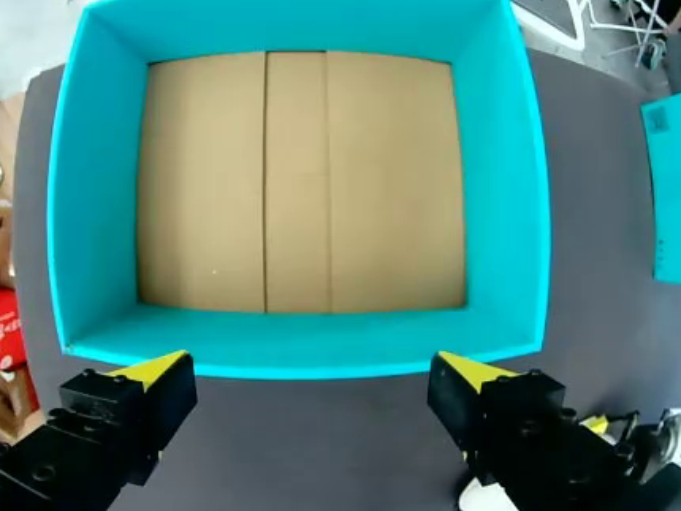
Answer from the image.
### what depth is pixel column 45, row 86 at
Somewhere near 28.8 cm.

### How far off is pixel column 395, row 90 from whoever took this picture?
32.7 cm.

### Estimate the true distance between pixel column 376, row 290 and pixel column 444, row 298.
The distance is about 7.7 cm.

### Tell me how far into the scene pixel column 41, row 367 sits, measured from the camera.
Its depth is about 31.7 cm.

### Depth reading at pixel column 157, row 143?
Looks like 30.9 cm.

